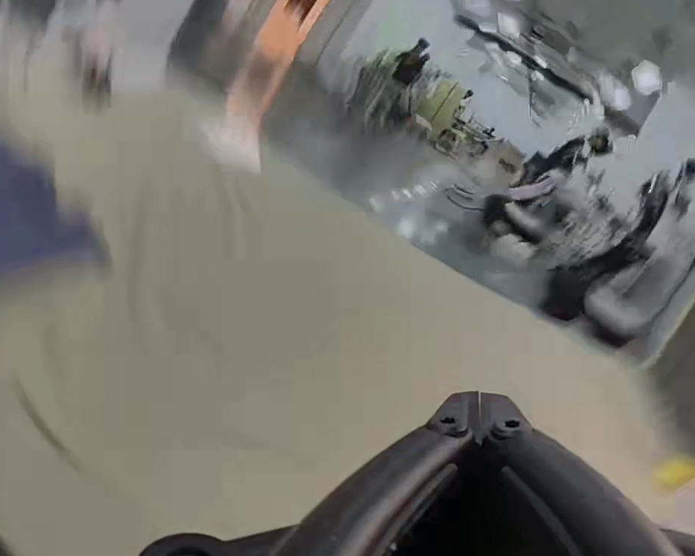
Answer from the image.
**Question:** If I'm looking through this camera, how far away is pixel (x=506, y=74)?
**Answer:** 6342 millimeters

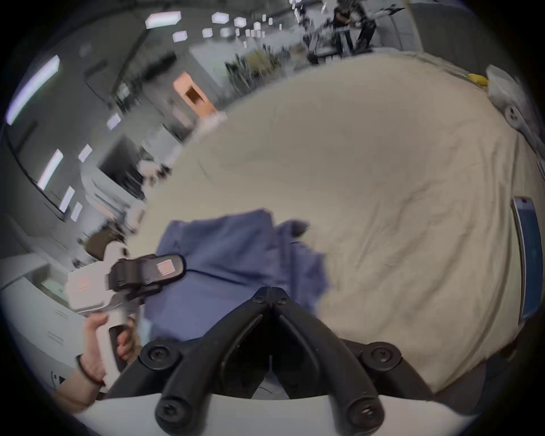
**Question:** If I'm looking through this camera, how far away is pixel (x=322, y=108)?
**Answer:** 299 millimeters

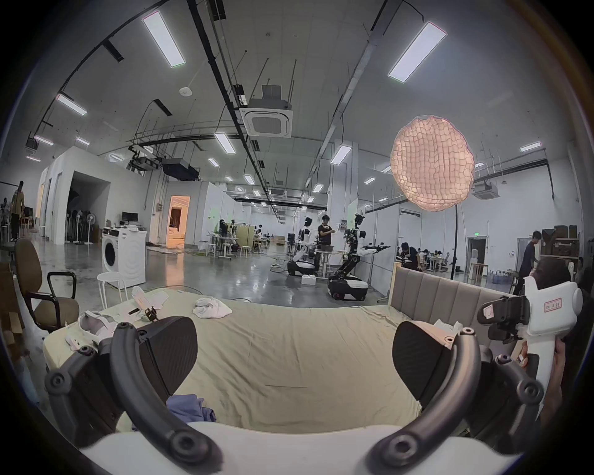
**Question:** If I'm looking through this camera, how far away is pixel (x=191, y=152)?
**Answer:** 5943 millimeters

